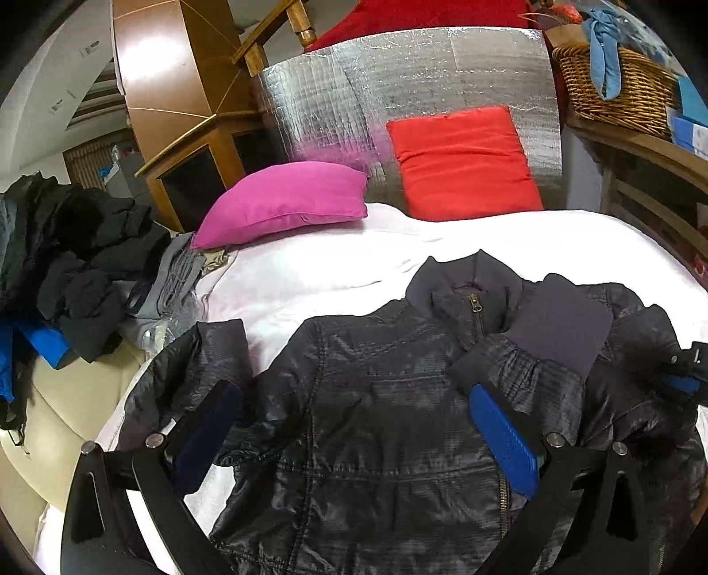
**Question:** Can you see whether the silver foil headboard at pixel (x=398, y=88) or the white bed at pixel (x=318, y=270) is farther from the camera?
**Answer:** the silver foil headboard

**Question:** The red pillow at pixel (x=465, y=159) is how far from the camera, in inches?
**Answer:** 24.6in

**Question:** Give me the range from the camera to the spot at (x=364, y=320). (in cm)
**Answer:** 35.5cm

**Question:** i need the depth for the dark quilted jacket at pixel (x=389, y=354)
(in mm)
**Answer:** 299mm

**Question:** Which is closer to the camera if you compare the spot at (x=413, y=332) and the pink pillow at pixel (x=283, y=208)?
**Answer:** the spot at (x=413, y=332)

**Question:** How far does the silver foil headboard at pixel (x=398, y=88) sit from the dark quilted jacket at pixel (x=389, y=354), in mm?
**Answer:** 810mm

